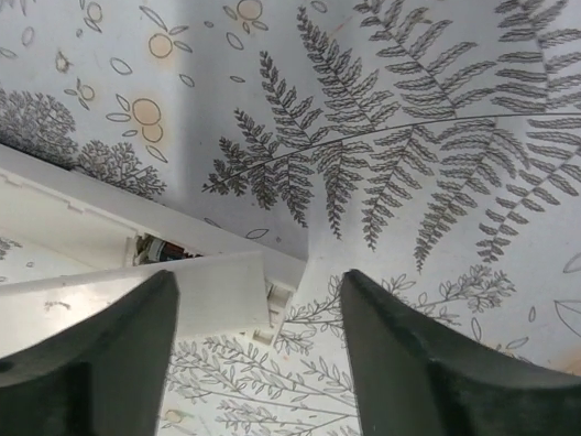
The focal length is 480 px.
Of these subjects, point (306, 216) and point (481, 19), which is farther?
point (306, 216)

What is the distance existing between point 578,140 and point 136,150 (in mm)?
147

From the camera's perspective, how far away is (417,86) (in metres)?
0.150

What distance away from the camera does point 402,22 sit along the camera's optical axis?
5.66 inches

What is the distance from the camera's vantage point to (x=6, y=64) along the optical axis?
0.576 ft

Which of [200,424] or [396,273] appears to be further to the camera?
[200,424]

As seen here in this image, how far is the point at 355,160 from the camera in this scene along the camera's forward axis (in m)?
0.162

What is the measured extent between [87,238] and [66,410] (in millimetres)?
114

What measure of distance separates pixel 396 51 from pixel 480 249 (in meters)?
0.071

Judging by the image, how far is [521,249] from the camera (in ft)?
0.531

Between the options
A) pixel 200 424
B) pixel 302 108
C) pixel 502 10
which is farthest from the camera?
pixel 200 424

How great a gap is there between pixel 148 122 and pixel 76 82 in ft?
0.103

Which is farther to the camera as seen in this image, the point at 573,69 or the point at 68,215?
the point at 68,215

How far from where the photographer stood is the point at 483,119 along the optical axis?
0.490 ft

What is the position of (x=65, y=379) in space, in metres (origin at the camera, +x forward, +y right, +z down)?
(0.067, -0.033, 0.024)

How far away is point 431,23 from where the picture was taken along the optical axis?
0.142 metres

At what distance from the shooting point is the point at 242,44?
0.510 ft

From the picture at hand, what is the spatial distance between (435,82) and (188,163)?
89mm

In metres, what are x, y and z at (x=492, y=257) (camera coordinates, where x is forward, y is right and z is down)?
(0.165, 0.068, 0.013)

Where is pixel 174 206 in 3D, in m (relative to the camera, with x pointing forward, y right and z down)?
(0.183, -0.045, -0.005)

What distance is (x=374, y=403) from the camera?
0.107 meters

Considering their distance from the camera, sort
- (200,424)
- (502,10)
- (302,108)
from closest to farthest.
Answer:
(502,10), (302,108), (200,424)

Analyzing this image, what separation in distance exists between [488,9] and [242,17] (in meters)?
0.073
